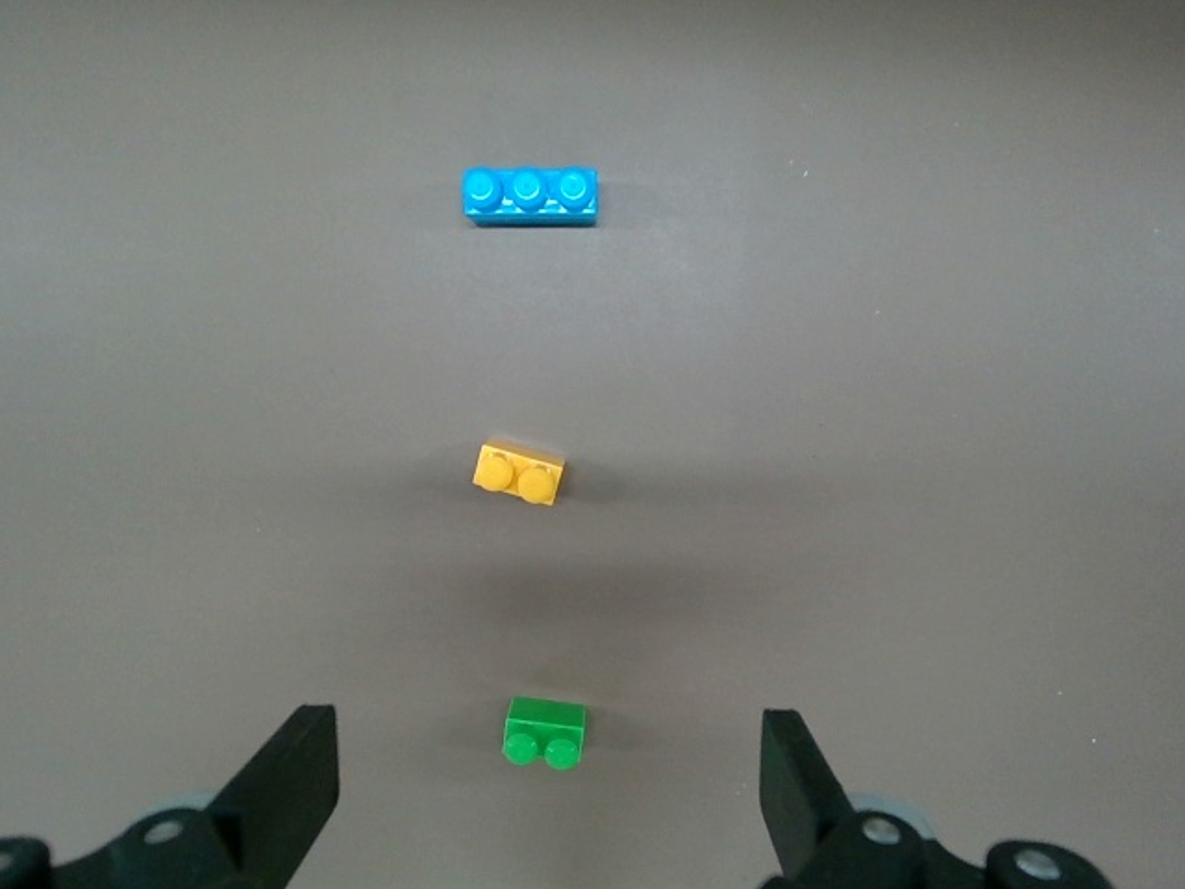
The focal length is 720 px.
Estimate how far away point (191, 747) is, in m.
0.61
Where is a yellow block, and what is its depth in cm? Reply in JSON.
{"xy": [515, 471], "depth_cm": 53.4}
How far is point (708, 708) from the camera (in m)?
0.60
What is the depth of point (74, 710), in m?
0.61
